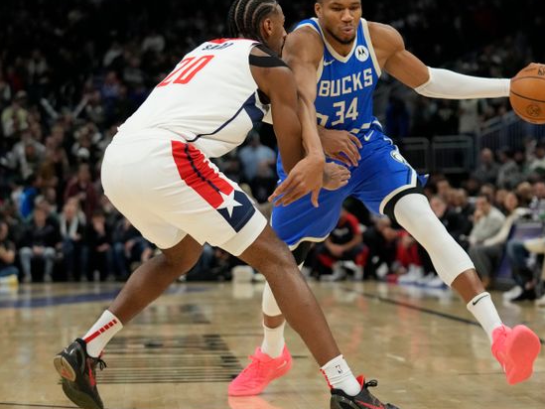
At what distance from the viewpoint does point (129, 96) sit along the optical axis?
1815cm

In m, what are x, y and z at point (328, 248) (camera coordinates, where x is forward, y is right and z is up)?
(14.73, 0.83, -0.66)

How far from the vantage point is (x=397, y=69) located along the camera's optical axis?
4.72 m

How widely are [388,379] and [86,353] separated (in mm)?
1635

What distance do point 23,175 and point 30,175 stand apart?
248mm

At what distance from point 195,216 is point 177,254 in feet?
1.54

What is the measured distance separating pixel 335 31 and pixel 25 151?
12.9 metres

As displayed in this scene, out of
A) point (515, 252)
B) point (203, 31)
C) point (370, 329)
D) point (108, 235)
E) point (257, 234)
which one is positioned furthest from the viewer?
point (203, 31)

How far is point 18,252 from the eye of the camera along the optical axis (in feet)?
49.9

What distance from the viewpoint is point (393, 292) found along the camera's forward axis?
11.8 meters

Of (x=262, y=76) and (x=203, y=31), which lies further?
(x=203, y=31)

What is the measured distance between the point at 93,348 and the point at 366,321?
14.0 ft

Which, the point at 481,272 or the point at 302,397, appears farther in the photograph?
the point at 481,272

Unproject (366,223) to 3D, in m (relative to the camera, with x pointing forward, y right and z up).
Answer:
(16.37, 1.57, -0.32)

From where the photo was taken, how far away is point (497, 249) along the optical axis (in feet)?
40.0

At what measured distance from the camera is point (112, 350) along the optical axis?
20.1ft

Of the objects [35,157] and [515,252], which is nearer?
[515,252]

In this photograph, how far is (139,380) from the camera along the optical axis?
4.93 m

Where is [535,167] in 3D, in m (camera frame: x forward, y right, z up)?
(14.23, 3.81, 0.54)

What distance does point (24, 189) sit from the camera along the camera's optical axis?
631 inches

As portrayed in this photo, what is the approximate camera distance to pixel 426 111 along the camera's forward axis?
17536 millimetres

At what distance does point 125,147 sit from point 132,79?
15516mm

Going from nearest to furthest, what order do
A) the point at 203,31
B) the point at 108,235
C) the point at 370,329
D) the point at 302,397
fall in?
the point at 302,397
the point at 370,329
the point at 108,235
the point at 203,31
